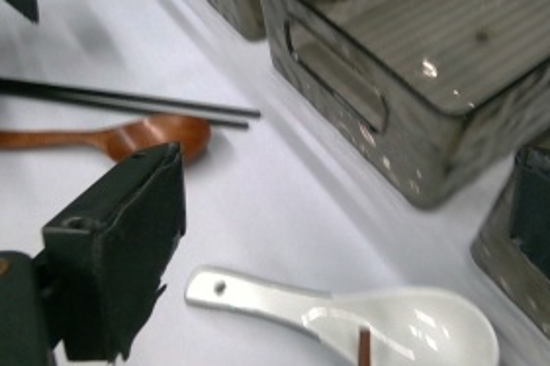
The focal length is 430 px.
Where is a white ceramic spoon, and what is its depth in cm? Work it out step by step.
Location: (361, 314)
Edges: (234, 312), (495, 336)
Apparent size = √((495 - 234)² + (336 - 312)²) = 262 px
True size ≈ 11.0 cm
Distance from the camera = focal length × true size / apparent size = 430 × 11.0 / 262 = 18.1 cm
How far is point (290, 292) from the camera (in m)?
0.185
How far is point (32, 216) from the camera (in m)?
0.236
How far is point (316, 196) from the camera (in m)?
0.228
